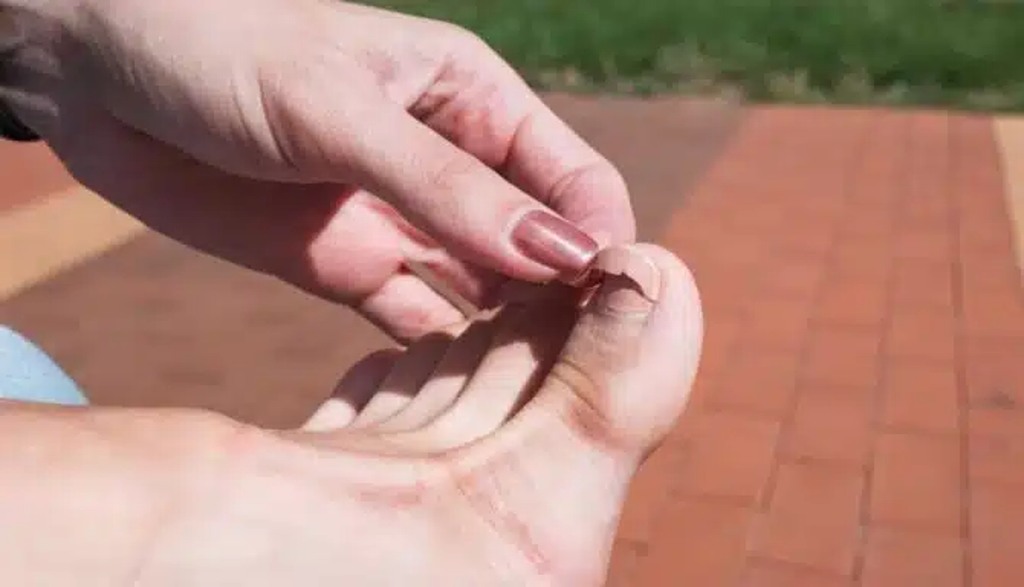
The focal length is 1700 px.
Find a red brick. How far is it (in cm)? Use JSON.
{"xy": [813, 517], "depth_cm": 158.7}
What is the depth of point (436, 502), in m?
1.017
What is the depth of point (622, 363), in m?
1.060
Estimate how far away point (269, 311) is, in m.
2.182
